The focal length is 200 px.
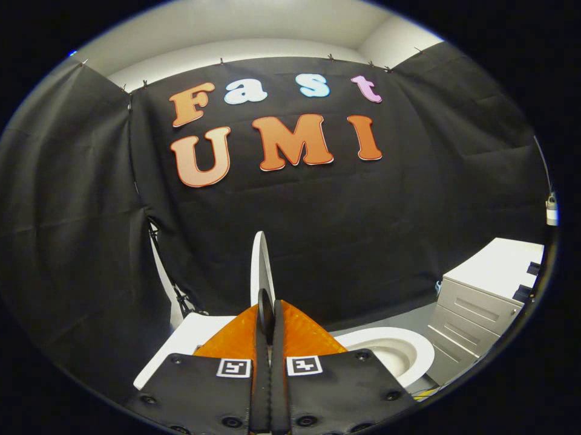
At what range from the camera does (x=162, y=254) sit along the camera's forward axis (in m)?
1.017

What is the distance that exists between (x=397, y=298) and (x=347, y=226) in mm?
763

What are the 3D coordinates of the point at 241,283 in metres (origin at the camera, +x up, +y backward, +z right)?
(-0.433, -1.057, -0.278)

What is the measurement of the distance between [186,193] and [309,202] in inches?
26.50

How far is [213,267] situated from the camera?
1.044 m

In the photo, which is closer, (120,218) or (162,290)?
(120,218)

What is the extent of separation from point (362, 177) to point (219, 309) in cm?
131.0

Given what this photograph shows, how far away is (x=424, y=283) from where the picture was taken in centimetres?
116.9

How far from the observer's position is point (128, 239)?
0.789 meters

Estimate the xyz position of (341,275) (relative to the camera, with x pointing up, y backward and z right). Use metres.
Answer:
(-0.383, -1.092, 0.302)

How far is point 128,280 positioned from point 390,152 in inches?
67.48

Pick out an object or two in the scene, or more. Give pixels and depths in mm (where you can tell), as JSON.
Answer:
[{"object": "white pole", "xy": [166, 284], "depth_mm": 1049}, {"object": "white drawer cabinet", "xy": [481, 297]}, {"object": "white toilet lid", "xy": [260, 261]}]

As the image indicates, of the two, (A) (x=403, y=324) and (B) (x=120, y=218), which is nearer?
(B) (x=120, y=218)

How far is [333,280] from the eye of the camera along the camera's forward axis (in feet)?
3.585

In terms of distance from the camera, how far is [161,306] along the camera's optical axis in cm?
92.4

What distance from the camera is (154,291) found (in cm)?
89.2

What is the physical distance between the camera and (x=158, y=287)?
0.939m
